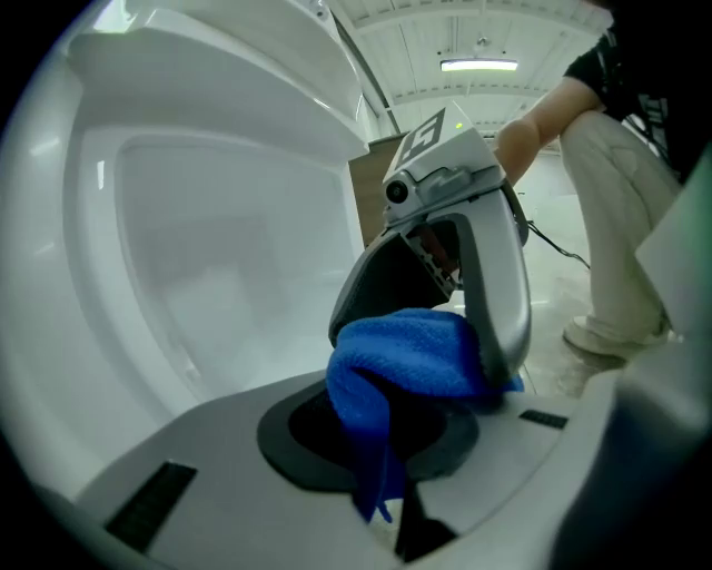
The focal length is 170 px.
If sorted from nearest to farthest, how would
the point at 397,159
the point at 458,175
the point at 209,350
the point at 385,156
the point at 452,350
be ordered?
1. the point at 452,350
2. the point at 458,175
3. the point at 397,159
4. the point at 209,350
5. the point at 385,156

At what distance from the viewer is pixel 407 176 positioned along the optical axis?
114 millimetres

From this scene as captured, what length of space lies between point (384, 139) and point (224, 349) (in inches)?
43.62

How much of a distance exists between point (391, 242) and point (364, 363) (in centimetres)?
8.8

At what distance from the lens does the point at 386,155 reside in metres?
0.773

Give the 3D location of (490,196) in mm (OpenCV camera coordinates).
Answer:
(73, -48, 72)

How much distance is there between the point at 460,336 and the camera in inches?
2.44

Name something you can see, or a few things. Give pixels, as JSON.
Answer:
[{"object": "blue cloth", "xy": [406, 351]}]

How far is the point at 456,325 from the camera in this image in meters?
0.065

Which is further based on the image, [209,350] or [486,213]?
[209,350]

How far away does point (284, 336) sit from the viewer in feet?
1.010

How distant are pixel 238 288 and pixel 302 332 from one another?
14.9 cm

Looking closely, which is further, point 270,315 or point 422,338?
point 270,315

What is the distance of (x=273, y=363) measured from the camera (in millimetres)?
281

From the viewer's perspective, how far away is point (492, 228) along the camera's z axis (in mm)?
62

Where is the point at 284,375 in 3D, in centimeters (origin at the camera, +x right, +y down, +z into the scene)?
(-14.4, 18.1, 29.1)

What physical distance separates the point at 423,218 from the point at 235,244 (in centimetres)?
26.8

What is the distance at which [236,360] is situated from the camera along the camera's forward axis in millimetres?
224
